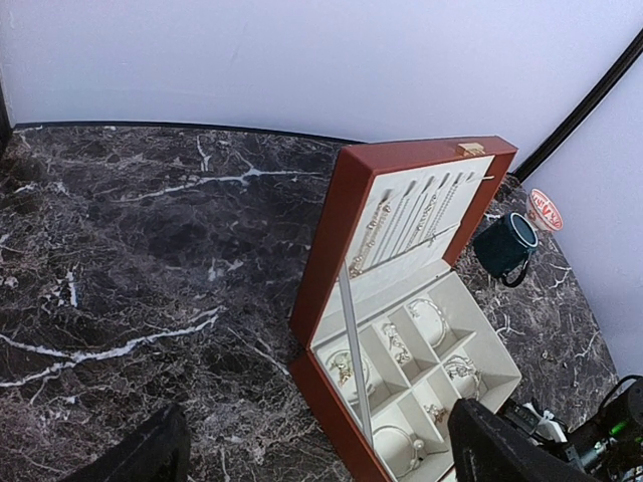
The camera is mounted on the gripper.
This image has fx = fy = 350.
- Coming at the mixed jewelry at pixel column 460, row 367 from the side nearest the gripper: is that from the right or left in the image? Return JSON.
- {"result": "left"}
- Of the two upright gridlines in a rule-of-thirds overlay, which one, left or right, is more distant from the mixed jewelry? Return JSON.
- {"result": "left"}
